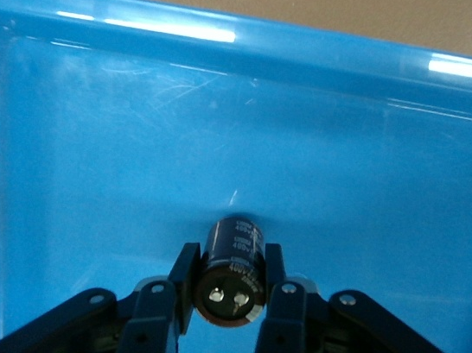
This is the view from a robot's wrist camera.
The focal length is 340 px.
real length of the capacitor at pixel [229, 292]?

5.2cm.

Determine the physical width of the capacitor at pixel [229, 292].

2.6cm.

The blue tray at pixel [135, 120] vs the capacitor at pixel [229, 292], which is nearer the lens?

The capacitor.

